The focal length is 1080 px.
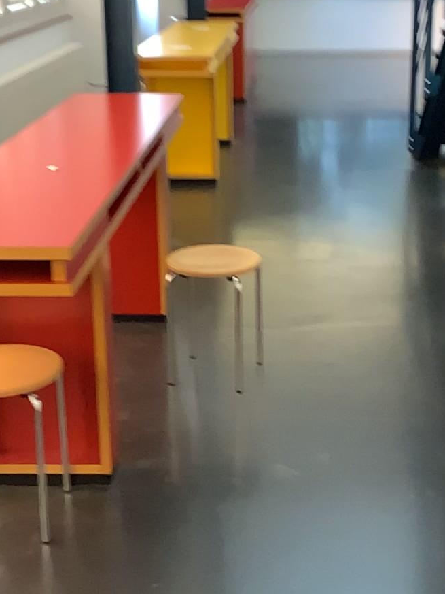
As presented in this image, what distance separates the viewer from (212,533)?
9.94 ft

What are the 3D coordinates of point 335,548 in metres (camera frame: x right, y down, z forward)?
(0.30, 0.67, 2.94)

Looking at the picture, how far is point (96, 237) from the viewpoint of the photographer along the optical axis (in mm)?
2735

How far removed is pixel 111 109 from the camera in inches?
167

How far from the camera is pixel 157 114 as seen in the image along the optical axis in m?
4.23

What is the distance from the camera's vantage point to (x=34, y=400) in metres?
3.30

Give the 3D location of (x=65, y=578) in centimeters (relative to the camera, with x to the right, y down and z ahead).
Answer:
(-40, 72, 284)

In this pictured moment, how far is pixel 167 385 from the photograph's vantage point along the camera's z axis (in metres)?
4.00

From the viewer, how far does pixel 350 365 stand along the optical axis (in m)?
4.11

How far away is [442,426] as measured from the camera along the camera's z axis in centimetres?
361

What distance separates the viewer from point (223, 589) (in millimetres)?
2770
